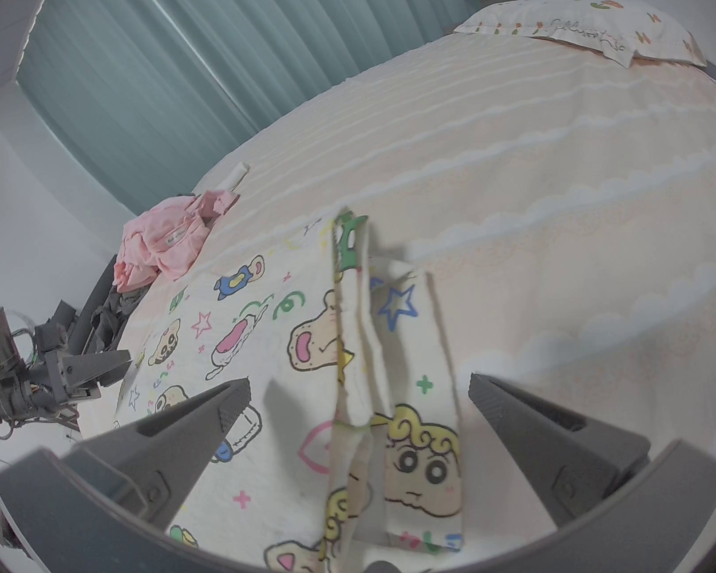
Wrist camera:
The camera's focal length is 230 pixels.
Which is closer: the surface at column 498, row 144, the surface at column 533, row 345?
the surface at column 533, row 345
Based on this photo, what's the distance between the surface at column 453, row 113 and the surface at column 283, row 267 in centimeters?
25.2 centimeters
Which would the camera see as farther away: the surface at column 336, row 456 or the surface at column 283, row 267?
the surface at column 283, row 267
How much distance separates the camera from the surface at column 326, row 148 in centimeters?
31.7 centimeters
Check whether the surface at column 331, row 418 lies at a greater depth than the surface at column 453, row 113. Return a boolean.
false
